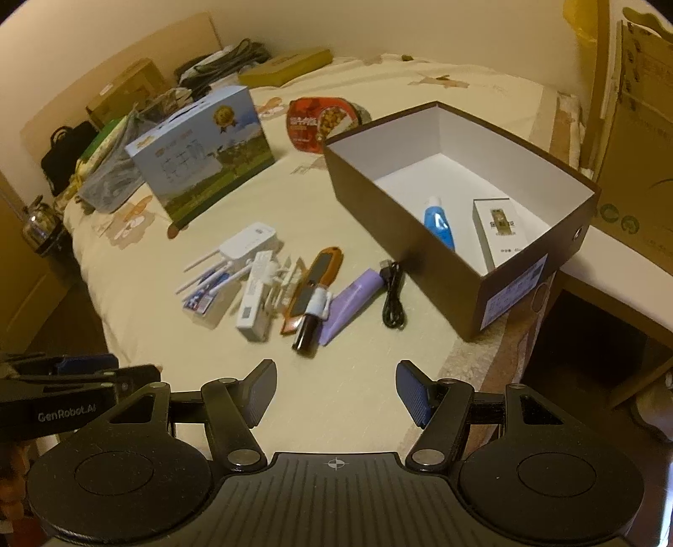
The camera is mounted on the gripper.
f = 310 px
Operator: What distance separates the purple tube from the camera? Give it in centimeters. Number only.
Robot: 39.3
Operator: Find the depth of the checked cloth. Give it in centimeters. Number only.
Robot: not in the image
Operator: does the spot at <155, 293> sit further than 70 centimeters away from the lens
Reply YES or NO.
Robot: NO
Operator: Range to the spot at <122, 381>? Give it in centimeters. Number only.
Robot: 15.4
